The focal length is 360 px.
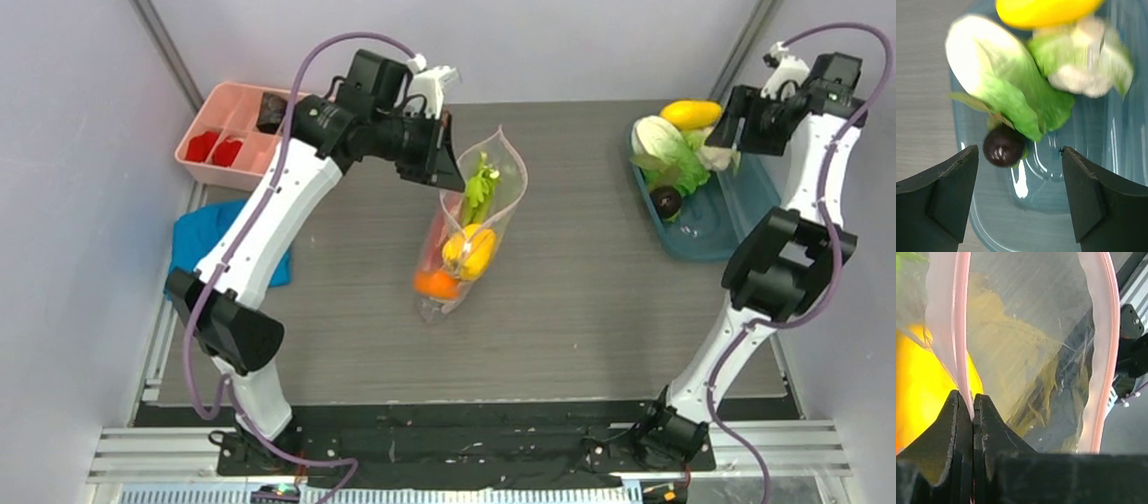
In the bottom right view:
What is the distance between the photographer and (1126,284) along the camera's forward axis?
67.6 cm

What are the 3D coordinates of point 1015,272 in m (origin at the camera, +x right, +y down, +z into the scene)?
(-0.009, -0.150, 0.510)

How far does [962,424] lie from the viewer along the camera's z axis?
105 mm

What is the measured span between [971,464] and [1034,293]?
0.466 m

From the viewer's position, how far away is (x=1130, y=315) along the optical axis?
0.656 m

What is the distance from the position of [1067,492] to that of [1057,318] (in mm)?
546

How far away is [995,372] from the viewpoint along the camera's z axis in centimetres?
51.1

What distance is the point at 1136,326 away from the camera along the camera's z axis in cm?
66.5

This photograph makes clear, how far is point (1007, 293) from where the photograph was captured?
20.05 inches

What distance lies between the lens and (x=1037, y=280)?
0.535 metres

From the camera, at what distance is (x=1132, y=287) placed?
26.52 inches

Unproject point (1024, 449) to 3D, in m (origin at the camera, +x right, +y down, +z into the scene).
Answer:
(0.000, 0.017, 0.089)

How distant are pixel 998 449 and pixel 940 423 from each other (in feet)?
0.084

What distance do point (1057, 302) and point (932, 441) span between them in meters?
0.496

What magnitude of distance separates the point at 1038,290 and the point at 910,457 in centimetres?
48.4

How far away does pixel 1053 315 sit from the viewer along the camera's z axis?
1.848ft

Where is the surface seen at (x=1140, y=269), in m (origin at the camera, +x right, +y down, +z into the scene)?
(0.219, -0.204, 0.691)
